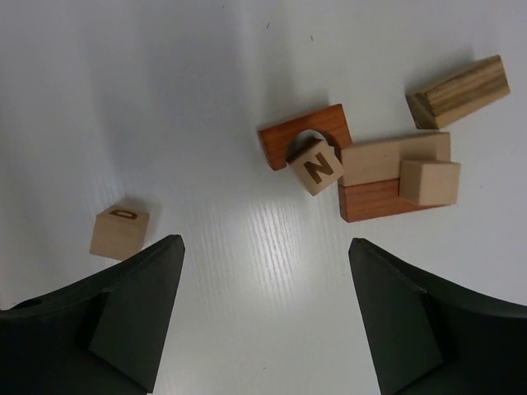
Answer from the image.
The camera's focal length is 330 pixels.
Q1. If this image were split down the middle into two tiles, which tile would lack the reddish-brown bar at (370, 203), right or left?
A1. left

Q2. If the gripper must avoid moving toward the reddish-brown bar at (370, 203), should it shift right or left in the camera image?
A2. left

